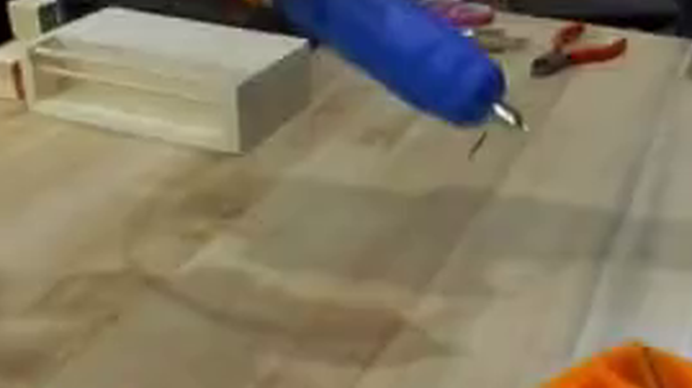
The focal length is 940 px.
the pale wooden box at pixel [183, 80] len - 21.2 cm
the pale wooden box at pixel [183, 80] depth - 66.7 cm
